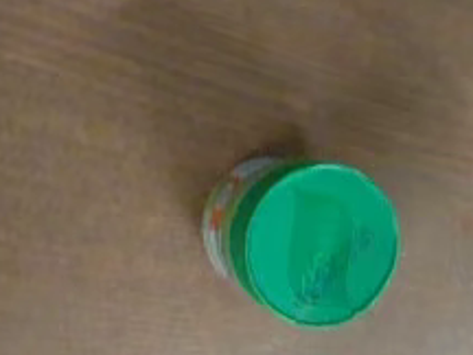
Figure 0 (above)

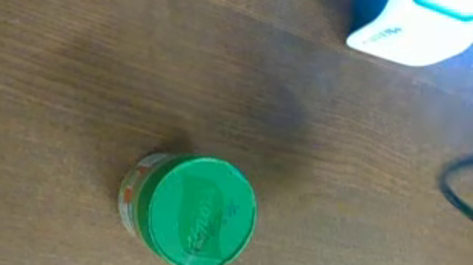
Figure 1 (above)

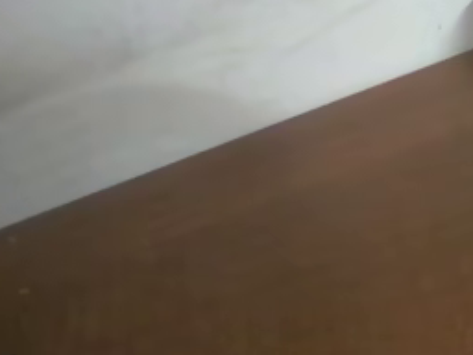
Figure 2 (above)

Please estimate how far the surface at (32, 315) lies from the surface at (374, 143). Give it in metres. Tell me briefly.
Around 0.301 meters, point to point.
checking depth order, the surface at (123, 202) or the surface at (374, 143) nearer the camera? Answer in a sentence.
It looks like the surface at (374, 143) is nearer.
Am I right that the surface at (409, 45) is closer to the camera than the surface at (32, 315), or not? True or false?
false
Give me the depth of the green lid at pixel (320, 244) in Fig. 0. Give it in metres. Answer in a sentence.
It's 0.279 meters away.
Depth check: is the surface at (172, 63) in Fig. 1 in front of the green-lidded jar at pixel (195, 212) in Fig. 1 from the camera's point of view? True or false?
false
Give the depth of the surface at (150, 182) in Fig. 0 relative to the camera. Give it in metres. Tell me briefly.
0.344 meters, roughly.
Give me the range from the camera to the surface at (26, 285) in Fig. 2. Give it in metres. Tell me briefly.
Depth: 0.541 meters.
